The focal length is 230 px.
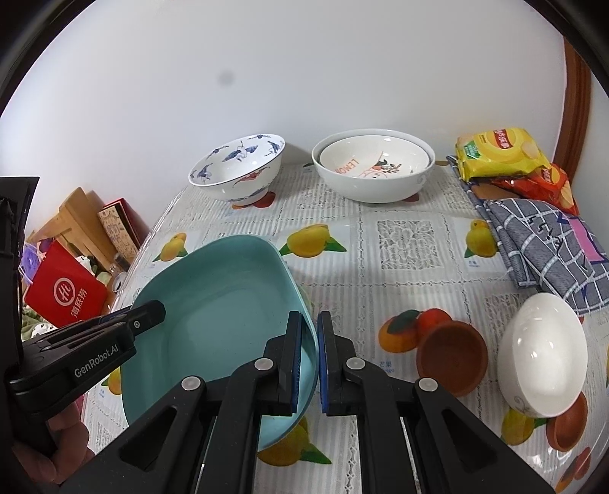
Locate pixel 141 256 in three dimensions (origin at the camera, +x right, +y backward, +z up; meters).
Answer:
(-0.330, -0.375, 0.005)

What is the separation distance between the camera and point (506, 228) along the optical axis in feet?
0.731

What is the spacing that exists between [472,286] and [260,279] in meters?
0.238

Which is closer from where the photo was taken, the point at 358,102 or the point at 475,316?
the point at 475,316

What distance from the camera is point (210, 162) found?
41.1 cm

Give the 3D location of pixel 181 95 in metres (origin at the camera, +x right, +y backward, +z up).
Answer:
(-0.275, -0.358, 0.352)

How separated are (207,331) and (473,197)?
0.414m

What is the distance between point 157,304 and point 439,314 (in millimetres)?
266

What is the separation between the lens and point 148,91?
33.5cm

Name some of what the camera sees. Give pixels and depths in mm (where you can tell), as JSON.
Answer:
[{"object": "brown clay bowl", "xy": [451, 359], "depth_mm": 174}, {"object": "plain white bowl", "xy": [542, 352]}]

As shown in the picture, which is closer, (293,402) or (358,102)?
(293,402)

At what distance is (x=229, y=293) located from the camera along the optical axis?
156mm

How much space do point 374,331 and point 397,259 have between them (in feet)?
0.321

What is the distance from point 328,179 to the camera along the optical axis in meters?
0.319

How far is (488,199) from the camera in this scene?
29.7cm

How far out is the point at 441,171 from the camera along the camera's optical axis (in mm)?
382

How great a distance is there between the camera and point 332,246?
30.0 centimetres

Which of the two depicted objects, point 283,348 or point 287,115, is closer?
point 283,348
